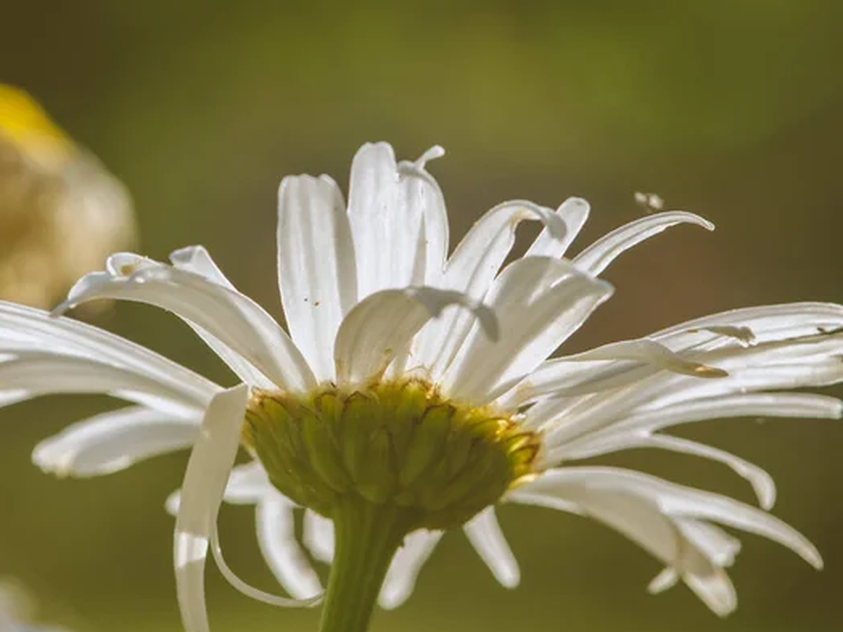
distance from camera to the drooping petal near (x=684, y=502) in centimeters?
Roughly 11.3 cm
Guess how far pixel (x=356, y=436) is from the lens. Use centimeters.
Roughly 10.1 cm
For this image, determine the depth of pixel (x=784, y=340). Use centimeters.
Roughly 9.7 cm
please estimate depth for pixel (x=800, y=364)
Use centimeters.
Roughly 10.0 cm
Tell me how far into the scene pixel (x=547, y=322) sits, measured from the camera. Use centimeters.
Roughly 9.5 cm
